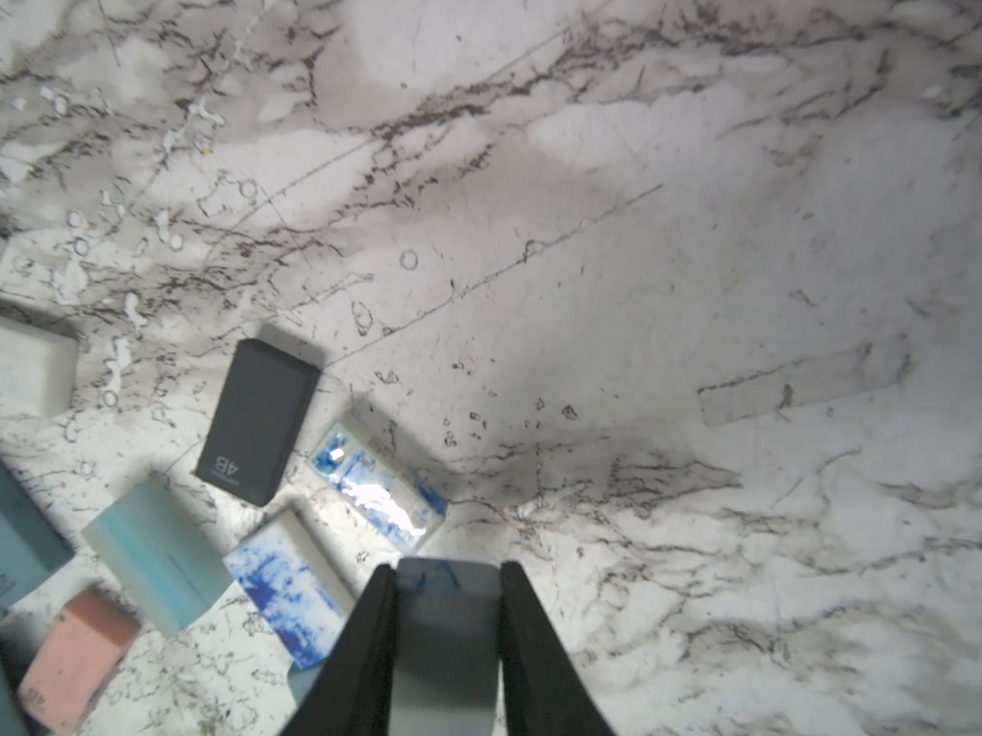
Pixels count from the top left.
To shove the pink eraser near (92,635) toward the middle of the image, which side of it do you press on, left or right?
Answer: left
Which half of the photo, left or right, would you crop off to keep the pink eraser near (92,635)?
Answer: right
